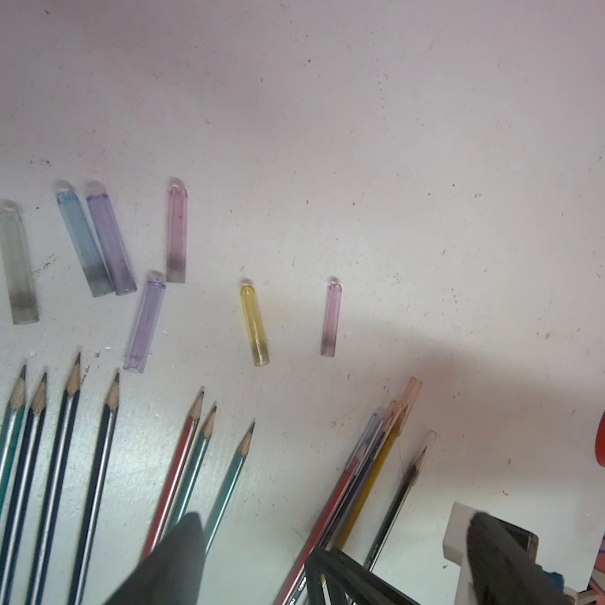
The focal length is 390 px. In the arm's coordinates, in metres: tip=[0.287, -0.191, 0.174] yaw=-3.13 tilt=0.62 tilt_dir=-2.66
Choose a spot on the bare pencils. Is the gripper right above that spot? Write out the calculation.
Bare pencils: pixel (18, 486)
Where the gripper would land: (187, 361)
Error right in the picture ≈ -0.084 m
Error up in the picture ≈ -0.046 m
Picture right, in the arm's axes = (cos(yaw), sin(yaw)) = (cos(-3.13), sin(-3.13)) = (-1.000, -0.012)
Picture up, in the arm's axes = (-sin(yaw), cos(yaw)) = (0.012, -1.000)
Move = error right × picture right + error up × picture up = -0.084 × (-1.000, -0.012) + (-0.046) × (0.012, -1.000) = (0.083, 0.047) m
New position = tip + move = (0.287, -0.191) + (0.083, 0.047) = (0.370, -0.144) m
Distance to move = √(0.083² + 0.047²) = 0.095 m
Lined up (within 0.02 m)? 0.095 ≥ 0.02, so no
